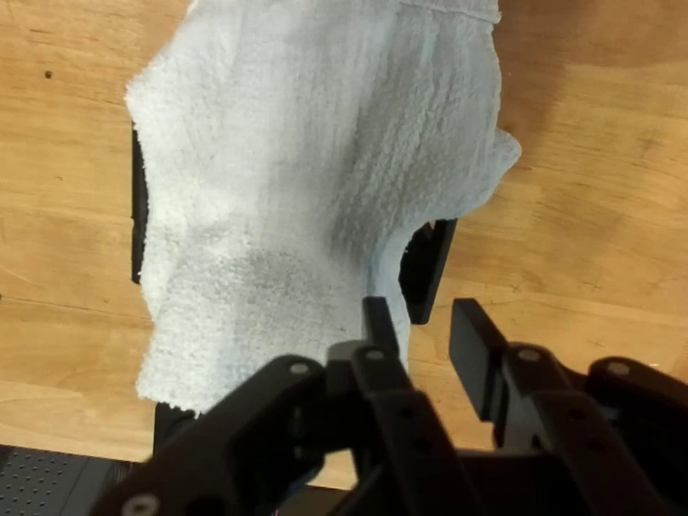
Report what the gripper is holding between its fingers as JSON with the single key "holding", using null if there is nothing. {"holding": null}
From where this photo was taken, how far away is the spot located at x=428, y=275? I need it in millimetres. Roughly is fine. 232 millimeters
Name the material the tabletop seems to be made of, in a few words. wood
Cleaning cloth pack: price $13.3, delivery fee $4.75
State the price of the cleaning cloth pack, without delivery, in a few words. $13.3
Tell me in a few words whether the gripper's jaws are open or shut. open
